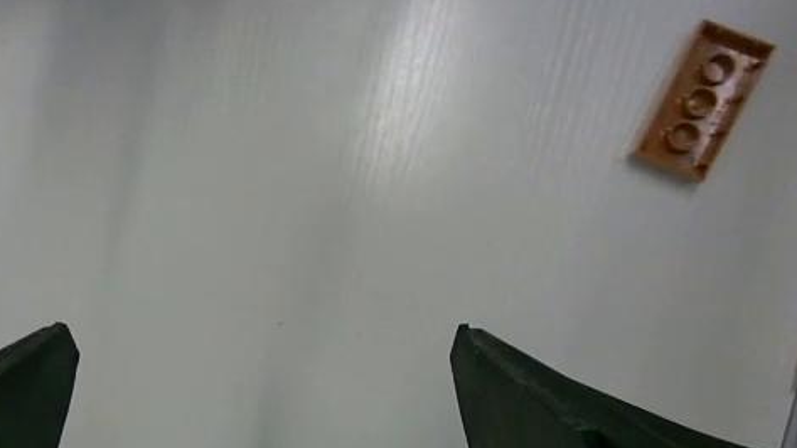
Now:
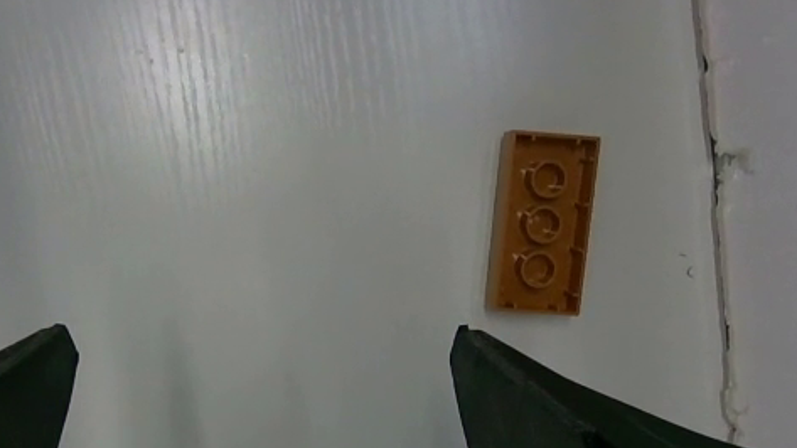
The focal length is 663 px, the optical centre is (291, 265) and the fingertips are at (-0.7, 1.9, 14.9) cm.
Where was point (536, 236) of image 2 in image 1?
[692, 110]
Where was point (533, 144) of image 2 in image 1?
[716, 36]
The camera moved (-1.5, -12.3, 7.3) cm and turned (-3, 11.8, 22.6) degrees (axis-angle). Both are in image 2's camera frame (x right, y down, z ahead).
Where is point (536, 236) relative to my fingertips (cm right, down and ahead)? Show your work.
Same point in image 1: (692, 110)
Lens distortion: small
Without the rotation = (692, 110) rotated by (3, -11.8, -22.6) degrees = (445, -20)
Disparity in y = -20 - 236 = -256 px
Pixels from centre = -20 - 265 = -285 px
Depth = (focal length * move down - pixels from centre * move ahead) / disparity = (663 * (-12.3) - (-285) * 7.3) / (-256) = (-8154.9 - (-2080.5)) / (-256) = -6074.4 / (-256) = 23.7 cm
Right of the camera = (x - centre x) * depth / focal length = (536 - 291) * 23.7 / 663 = 8.8 cm
Down from the camera = (y - centre y) * depth / focal length = (236 - 265) * 23.7 / 663 = -1.0 cm
Offset = (right, down, depth) - fingertips = (8.8, -1.0, 23.7) - (-0.7, 1.9, 14.9) = (9.5, -2.9, 8.8) cm
Between the fingers? no
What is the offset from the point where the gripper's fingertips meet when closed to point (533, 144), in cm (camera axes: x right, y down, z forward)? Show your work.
Same point in image 1: (716, 36)
Lens distortion: small
Without the rotation = (716, 36) rotated by (3, -11.8, -22.6) degrees = (440, -93)
Disparity in y = -93 - 144 = -237 px
Pixels from centre = -93 - 265 = -358 px
Depth = (focal length * move down - pixels from centre * move ahead) / disparity = (663 * (-12.3) - (-358) * 7.3) / (-237) = (-8154.9 - (-2613.4)) / (-237) = -5541.5 / (-237) = 23.4 cm
Right of the camera = (x - centre x) * depth / focal length = (533 - 291) * 23.4 / 663 = 8.5 cm
Down from the camera = (y - centre y) * depth / focal length = (144 - 265) * 23.4 / 663 = -4.3 cm
Offset = (right, down, depth) - fingertips = (8.5, -4.3, 23.4) - (-0.7, 1.9, 14.9) = (9.2, -6.2, 8.5) cm
Between the fingers? no
